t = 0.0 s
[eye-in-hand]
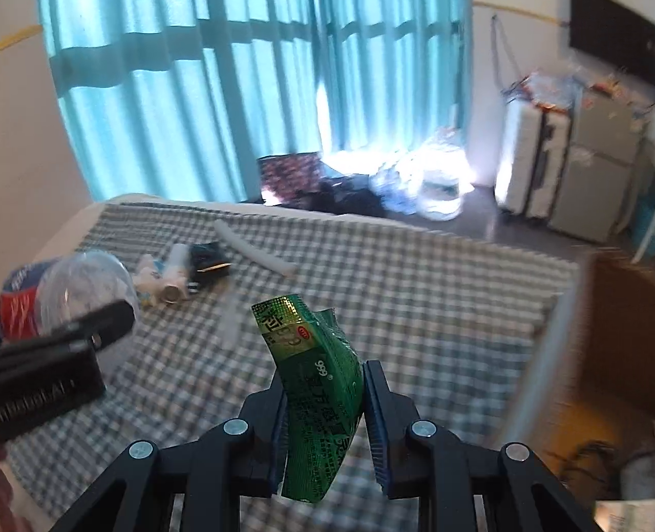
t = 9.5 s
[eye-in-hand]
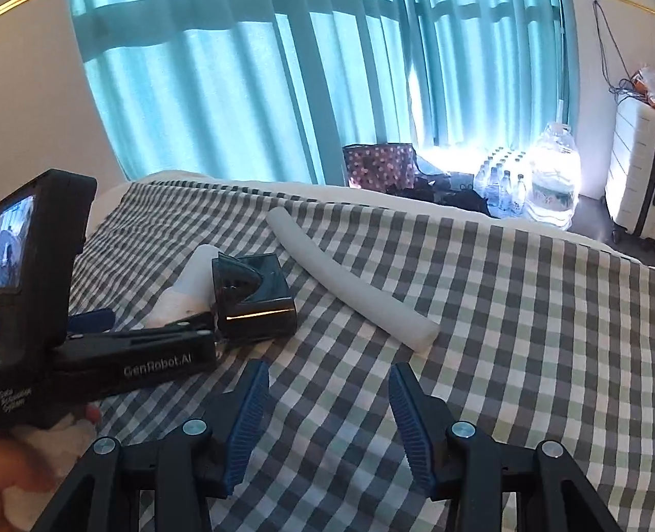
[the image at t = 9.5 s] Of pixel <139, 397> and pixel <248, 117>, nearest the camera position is pixel <139, 397>.
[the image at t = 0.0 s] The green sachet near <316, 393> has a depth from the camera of 8.7 cm.
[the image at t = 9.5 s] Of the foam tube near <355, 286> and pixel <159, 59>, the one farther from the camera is pixel <159, 59>.
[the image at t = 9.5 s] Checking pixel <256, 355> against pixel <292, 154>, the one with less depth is pixel <256, 355>.
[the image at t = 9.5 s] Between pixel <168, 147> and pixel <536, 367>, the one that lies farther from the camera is pixel <168, 147>.
